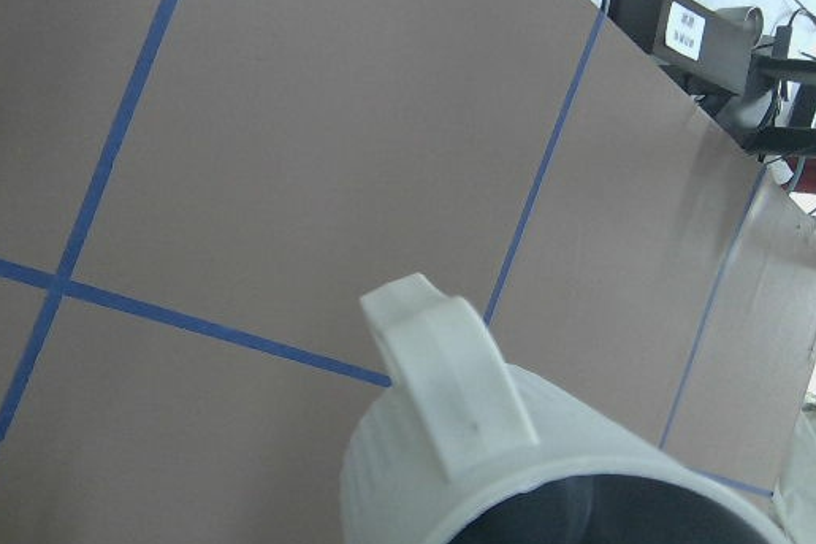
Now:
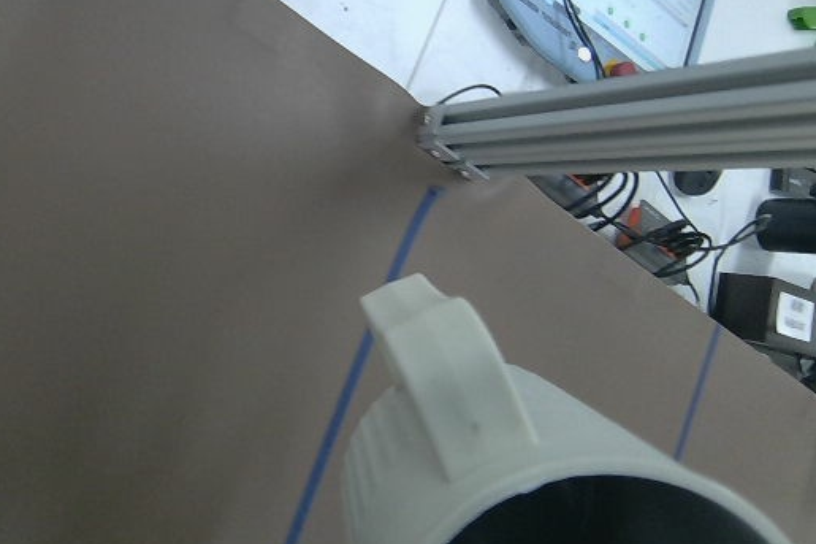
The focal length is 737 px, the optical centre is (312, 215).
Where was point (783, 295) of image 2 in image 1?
[674, 6]
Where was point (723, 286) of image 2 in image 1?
[615, 3]
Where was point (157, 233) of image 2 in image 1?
out of view
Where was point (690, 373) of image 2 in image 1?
[568, 61]
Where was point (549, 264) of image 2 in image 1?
out of view
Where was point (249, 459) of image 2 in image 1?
[43, 75]
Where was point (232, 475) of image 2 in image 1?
[21, 91]
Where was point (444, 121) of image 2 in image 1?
out of view
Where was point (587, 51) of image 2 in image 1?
out of view
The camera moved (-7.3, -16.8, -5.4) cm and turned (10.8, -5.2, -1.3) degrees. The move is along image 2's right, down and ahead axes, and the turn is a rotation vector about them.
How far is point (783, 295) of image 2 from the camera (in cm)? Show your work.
In image 1: (674, 6)
Lens distortion: small
Without the rotation = (674, 6) rotated by (-10.8, 5.2, 1.3) degrees = (750, 153)
Shift in y = 153 − 295 = -142 px
Pixels from centre = 153 − 215 = -62 px
Depth = (focal length × move down − pixels from centre × move ahead) ÷ shift = (737 × (-16.8) − (-62) × (-5.4)) ÷ (-142) = (-12381.6 − 334.8) ÷ (-142) = -12716.4 ÷ (-142) = 89.6 cm
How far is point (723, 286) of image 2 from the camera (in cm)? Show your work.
In image 1: (615, 3)
Lens distortion: small
Without the rotation = (615, 3) rotated by (-10.8, 5.2, 1.3) degrees = (687, 149)
Shift in y = 149 − 286 = -137 px
Pixels from centre = 149 − 215 = -66 px
Depth = (focal length × move down − pixels from centre × move ahead) ÷ shift = (737 × (-16.8) − (-66) × (-5.4)) ÷ (-137) = (-12381.6 − 356.4) ÷ (-137) = -12738 ÷ (-137) = 93.0 cm
